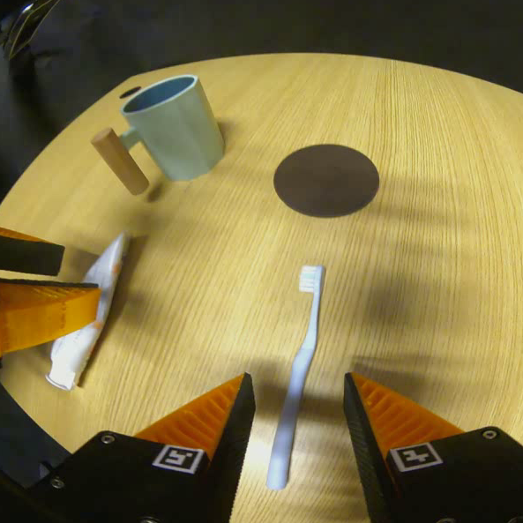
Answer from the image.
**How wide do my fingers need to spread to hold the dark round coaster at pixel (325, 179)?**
Close to 9.5cm.

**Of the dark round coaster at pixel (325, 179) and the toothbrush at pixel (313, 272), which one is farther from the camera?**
The dark round coaster.

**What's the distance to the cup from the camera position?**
The camera is 18.1cm from the cup.

